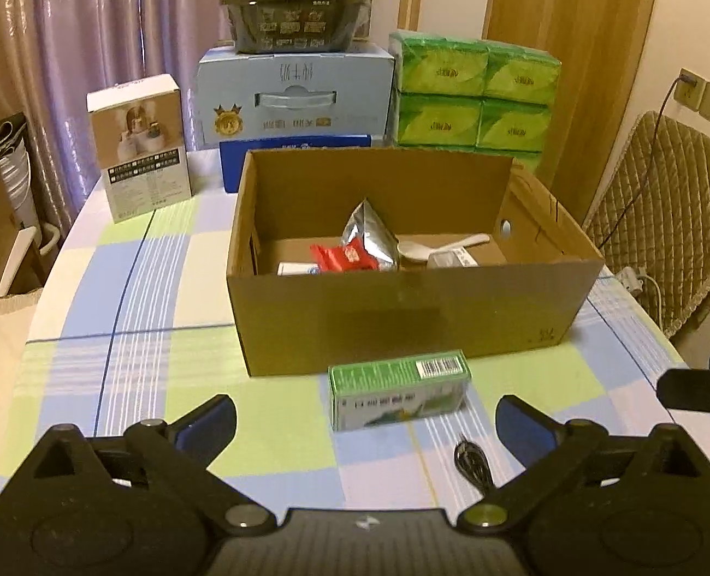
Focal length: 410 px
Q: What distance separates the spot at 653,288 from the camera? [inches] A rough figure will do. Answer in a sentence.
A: Along the camera's viewing axis, the spot at 653,288 is 30 in out.
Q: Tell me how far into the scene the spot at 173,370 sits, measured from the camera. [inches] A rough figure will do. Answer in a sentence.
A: Seen from the camera, the spot at 173,370 lies at a depth of 14 in.
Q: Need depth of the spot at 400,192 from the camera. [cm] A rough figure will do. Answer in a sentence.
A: The distance between the lens and the spot at 400,192 is 50 cm.
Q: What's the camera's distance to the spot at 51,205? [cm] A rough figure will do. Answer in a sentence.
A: Along the camera's viewing axis, the spot at 51,205 is 134 cm out.
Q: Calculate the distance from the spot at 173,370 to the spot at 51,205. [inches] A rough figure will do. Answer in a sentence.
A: The estimated distance from the spot at 51,205 to the spot at 173,370 is 60 in.
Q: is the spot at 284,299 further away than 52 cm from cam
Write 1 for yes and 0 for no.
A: 0
